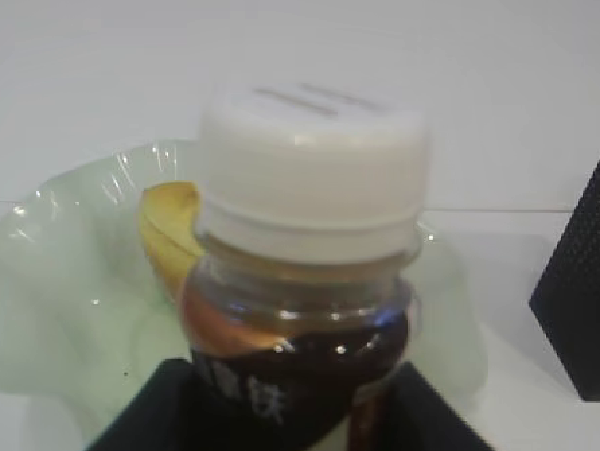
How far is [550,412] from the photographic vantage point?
32.4 centimetres

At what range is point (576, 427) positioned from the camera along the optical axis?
0.319m

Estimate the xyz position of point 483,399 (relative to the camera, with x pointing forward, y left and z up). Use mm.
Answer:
(324, -88, -84)

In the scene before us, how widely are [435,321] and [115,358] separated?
14.8 centimetres

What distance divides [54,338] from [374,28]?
0.521 metres

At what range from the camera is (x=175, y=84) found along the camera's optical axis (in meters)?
0.536

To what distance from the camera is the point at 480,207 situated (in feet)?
1.503

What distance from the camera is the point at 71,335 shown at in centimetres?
29.4

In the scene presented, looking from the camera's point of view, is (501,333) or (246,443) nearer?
(246,443)

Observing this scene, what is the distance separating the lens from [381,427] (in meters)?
0.108

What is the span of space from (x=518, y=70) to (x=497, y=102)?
8.8 centimetres

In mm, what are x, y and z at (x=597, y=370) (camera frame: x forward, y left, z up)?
(325, -142, -70)

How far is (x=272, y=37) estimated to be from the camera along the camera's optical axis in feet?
2.108

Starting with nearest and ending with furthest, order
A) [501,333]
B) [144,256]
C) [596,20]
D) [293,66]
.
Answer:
[144,256], [501,333], [293,66], [596,20]

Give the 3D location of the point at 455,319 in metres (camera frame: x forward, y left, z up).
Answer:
(0.299, -0.069, -0.042)

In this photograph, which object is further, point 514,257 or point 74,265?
point 514,257

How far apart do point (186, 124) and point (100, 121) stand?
61 millimetres

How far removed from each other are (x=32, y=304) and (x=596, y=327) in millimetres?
260

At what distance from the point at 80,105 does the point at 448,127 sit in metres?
0.290

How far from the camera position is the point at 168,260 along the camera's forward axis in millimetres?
301

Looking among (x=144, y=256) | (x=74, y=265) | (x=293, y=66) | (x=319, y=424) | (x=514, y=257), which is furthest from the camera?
(x=293, y=66)

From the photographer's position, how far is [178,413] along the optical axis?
9.7cm

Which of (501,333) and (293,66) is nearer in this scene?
(501,333)
